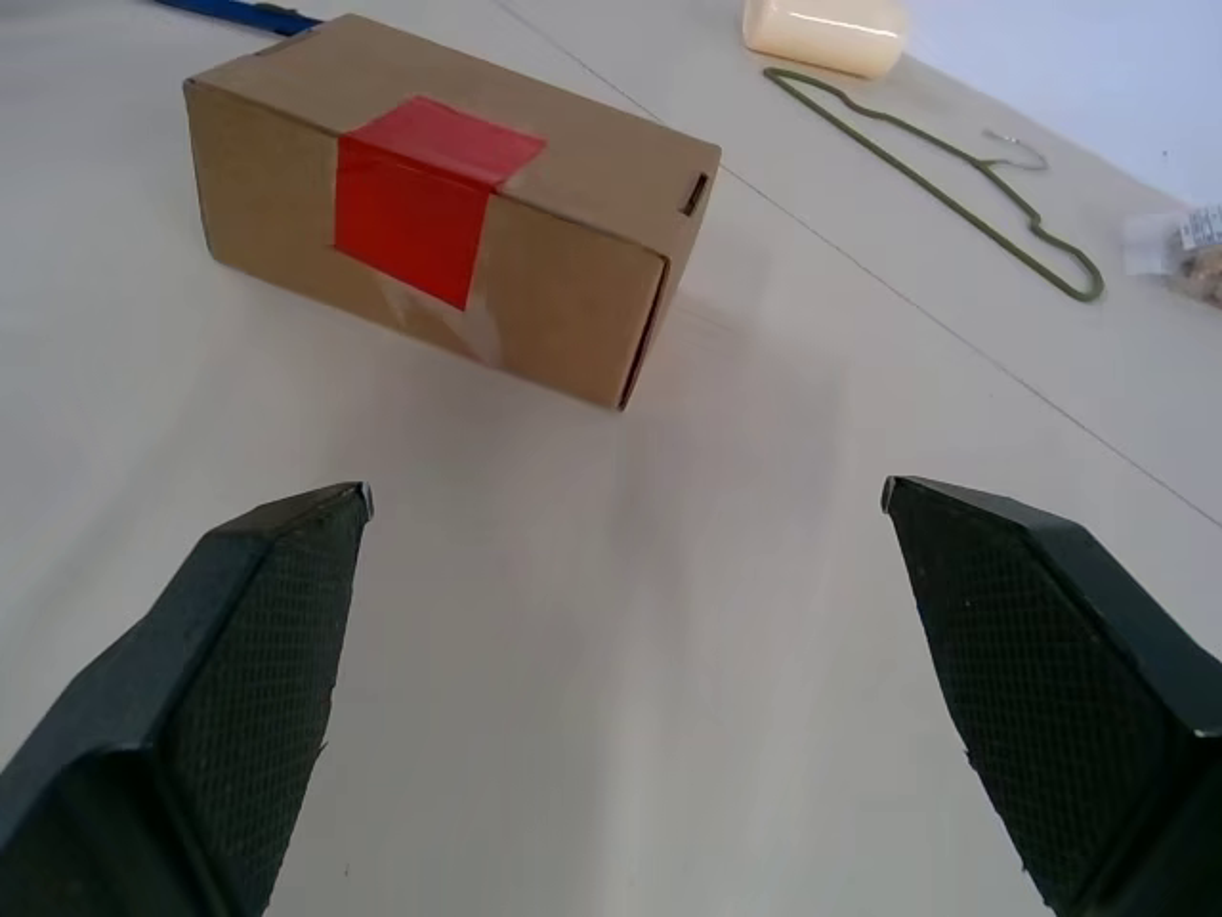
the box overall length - 143mm
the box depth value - 205mm
